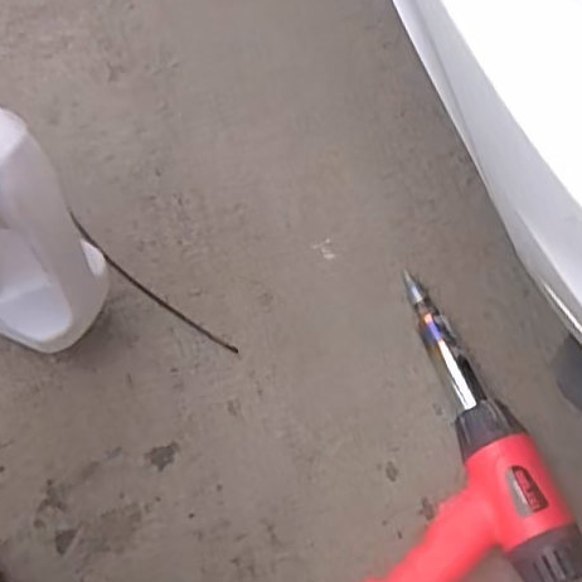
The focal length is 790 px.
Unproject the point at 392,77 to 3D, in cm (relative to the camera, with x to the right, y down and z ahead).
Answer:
(11.3, -23.8, 88.4)

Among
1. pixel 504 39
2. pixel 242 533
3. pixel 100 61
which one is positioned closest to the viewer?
pixel 242 533

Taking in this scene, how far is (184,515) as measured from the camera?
0.682 meters

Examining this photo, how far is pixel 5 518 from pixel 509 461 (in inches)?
16.65

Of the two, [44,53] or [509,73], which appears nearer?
[509,73]

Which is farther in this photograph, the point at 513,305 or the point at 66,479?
the point at 513,305

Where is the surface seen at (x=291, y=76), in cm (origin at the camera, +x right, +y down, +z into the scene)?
(0.1, -24.3, 90.3)

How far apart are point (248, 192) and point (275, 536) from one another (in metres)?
0.350

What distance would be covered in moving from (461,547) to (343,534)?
0.331 feet

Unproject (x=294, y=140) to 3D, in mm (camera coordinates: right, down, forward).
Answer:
(4, -163, 861)

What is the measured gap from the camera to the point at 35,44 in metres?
0.907

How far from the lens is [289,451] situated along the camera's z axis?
70.5 centimetres

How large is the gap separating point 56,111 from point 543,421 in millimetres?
593

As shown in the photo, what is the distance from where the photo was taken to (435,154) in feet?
2.742

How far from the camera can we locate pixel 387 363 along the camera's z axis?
738 mm

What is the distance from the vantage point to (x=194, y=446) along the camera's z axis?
27.87 inches

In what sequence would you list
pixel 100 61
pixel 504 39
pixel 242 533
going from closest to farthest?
pixel 242 533, pixel 504 39, pixel 100 61

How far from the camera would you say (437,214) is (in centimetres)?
80.4

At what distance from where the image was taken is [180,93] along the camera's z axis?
0.890 meters

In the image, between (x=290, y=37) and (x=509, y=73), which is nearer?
(x=509, y=73)

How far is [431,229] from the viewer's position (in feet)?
2.612

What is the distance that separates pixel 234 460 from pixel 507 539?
241 millimetres

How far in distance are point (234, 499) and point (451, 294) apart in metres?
0.285
